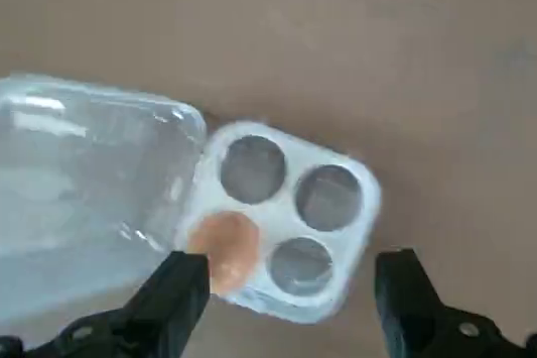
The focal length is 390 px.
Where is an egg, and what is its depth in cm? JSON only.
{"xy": [228, 237], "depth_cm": 20.9}
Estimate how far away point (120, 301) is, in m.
0.26
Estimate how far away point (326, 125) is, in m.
0.25
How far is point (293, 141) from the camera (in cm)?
21.8
